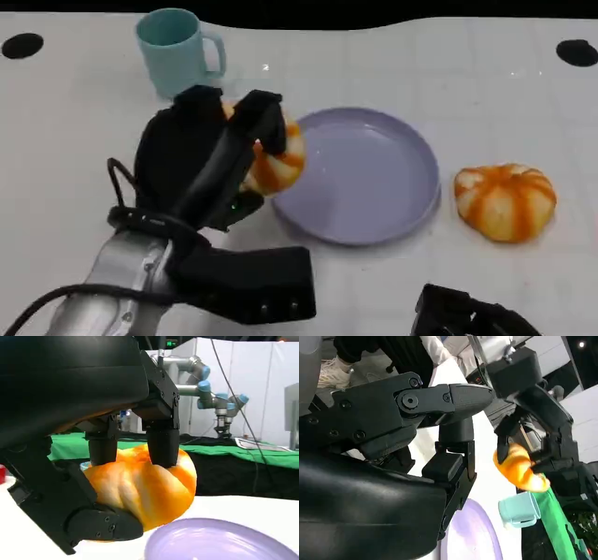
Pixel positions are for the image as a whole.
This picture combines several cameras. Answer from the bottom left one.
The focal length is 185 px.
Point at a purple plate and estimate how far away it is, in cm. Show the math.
Position in the image: (220, 543)
Edges: (148, 538), (274, 538)
Size in the image = 274 − 148 = 126 px
Real size ≈ 18.2 cm
Distance = focal length × real size / size in the image = 185 × 18.2 / 126 = 26.7 cm
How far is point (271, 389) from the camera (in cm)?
190.5
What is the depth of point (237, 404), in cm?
133.0
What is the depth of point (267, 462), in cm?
73.7
